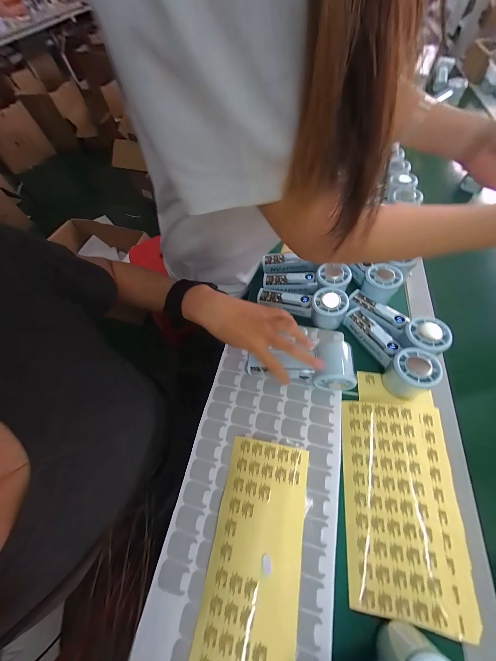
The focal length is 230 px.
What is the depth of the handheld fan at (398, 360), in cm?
36.2
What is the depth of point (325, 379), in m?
0.32
